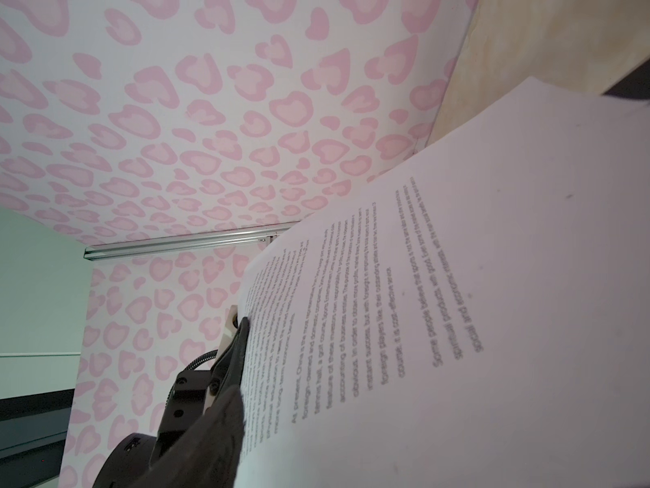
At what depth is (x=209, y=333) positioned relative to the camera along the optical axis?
78.4 cm

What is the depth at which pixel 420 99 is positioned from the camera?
1.481ft

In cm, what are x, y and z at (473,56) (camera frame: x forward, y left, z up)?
(31.6, -17.9, 21.1)

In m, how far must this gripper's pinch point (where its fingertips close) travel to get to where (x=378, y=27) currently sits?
0.41

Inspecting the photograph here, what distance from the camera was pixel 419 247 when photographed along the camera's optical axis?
0.417 feet

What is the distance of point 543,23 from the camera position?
0.21 m

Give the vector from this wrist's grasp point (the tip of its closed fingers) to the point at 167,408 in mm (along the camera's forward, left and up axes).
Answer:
(129, 129, -70)

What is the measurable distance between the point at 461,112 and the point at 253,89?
0.31 metres

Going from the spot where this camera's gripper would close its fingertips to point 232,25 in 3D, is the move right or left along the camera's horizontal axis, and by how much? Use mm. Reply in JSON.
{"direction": "left", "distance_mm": 118}

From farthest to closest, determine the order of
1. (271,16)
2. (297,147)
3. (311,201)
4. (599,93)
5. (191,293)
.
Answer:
(191,293) → (311,201) → (297,147) → (271,16) → (599,93)

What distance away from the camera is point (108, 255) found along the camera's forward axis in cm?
86.2

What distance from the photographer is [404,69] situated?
403 mm

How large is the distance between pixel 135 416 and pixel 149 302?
27.2cm

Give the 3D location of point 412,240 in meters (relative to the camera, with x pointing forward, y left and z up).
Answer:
(0.132, -0.043, 0.001)

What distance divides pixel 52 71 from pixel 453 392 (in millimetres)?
578

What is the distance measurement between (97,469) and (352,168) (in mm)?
927

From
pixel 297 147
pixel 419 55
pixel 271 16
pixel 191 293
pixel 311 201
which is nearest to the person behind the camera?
pixel 271 16

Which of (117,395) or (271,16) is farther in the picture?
(117,395)

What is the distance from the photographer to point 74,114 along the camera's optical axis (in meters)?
0.46

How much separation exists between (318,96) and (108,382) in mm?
871

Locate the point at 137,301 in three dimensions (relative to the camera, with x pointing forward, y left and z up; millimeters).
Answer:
(833, 540, -156)

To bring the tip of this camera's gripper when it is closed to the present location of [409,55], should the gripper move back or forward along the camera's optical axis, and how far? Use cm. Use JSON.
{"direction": "forward", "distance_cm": 29.0}

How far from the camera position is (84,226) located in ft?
2.54

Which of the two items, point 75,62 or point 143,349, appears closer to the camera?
point 75,62

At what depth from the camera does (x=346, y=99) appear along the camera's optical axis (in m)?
0.45

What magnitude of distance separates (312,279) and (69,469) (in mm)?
971

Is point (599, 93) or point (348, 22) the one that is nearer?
point (599, 93)
